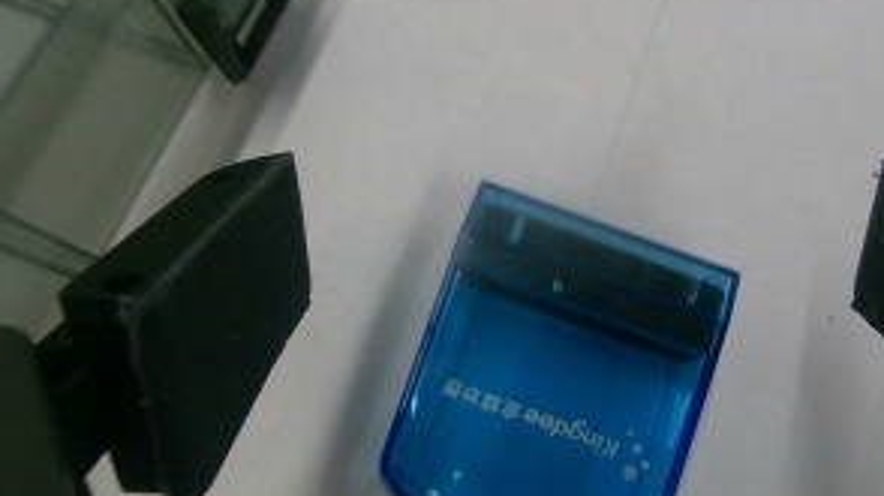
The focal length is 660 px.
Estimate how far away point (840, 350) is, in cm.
13.8
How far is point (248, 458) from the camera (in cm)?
12.0
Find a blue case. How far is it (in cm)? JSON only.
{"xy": [557, 404], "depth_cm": 11.0}
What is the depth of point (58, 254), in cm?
11.3
